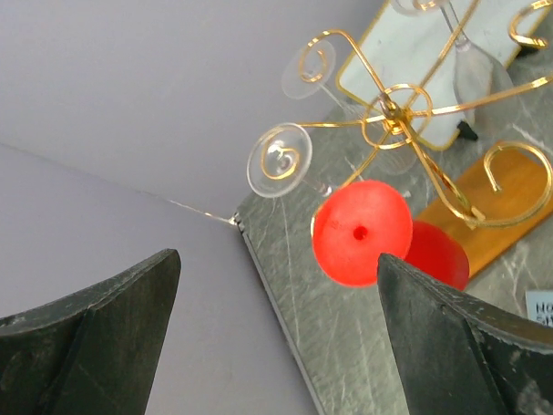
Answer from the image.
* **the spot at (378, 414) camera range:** 519 mm
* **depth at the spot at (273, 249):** 751 mm
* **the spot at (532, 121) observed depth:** 505 mm
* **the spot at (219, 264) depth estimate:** 723 mm
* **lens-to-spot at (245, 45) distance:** 599 mm
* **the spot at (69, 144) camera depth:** 592 mm
